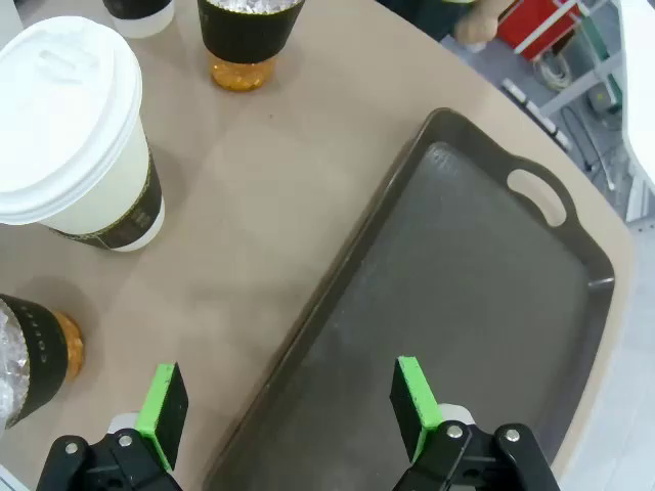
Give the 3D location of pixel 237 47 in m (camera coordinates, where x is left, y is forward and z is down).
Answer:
(0.062, 0.222, -0.143)

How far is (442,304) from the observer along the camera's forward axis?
298mm

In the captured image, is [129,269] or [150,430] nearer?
[150,430]

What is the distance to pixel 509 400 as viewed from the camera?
0.300m

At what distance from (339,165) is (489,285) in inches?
6.74

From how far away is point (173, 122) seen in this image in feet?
0.892

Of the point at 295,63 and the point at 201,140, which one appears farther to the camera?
the point at 295,63

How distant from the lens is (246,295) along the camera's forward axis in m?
0.266

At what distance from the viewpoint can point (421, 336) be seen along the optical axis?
289mm

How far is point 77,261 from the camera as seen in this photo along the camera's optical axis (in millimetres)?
238

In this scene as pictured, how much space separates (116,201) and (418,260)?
22.9 centimetres

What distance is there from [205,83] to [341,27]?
5.95 inches

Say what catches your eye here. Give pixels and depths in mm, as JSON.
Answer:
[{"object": "iced cup", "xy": [32, 353], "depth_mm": 140}, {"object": "white cup", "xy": [77, 133], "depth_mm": 99}]

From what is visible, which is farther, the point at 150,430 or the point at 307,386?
the point at 307,386

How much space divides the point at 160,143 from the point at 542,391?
0.419m

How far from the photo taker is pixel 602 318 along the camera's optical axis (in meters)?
0.319

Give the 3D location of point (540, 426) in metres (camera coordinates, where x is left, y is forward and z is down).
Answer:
(-0.214, 0.301, 0.172)

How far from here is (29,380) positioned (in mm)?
135
